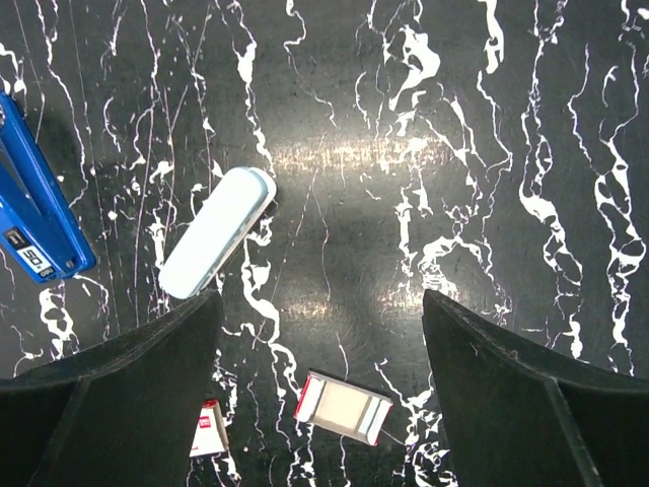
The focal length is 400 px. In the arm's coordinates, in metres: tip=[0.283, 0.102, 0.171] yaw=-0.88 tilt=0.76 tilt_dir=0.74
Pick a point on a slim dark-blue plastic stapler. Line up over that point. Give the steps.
Slim dark-blue plastic stapler: pixel (42, 233)
Going straight down, the gripper lands at: (333, 252)
Error right in the image ≈ -0.206 m
Error up in the image ≈ 0.016 m
Image right, in the arm's axes = (cos(yaw), sin(yaw)) = (cos(-0.88), sin(-0.88)) = (0.637, -0.771)
Image up, in the arm's axes = (-sin(yaw), cos(yaw)) = (0.771, 0.637)
Move = error right × image right + error up × image up = -0.206 × (0.637, -0.771) + 0.016 × (0.771, 0.637) = (-0.119, 0.169) m
Target = tip + move = (0.283, 0.102) + (-0.119, 0.169) = (0.164, 0.271) m
Distance to move = √((-0.119)² + 0.169²) = 0.207 m
Already lined up (within 0.02 m)? 0.207 ≥ 0.02, so no
